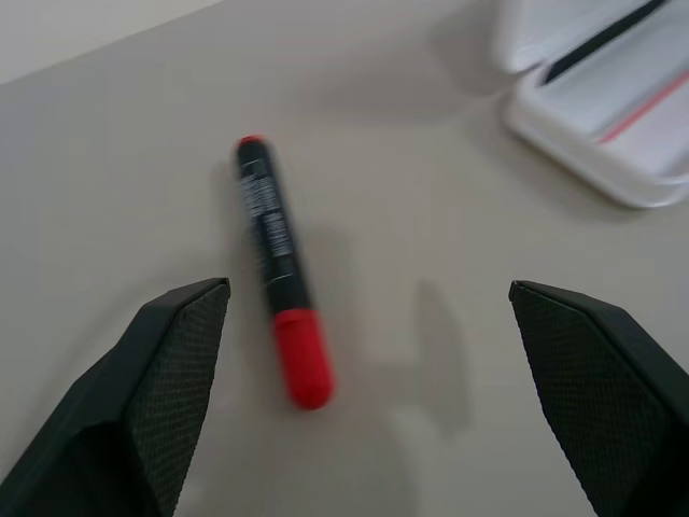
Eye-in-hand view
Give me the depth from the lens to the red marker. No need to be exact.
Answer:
158 millimeters
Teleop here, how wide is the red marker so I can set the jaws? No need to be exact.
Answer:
15 millimeters
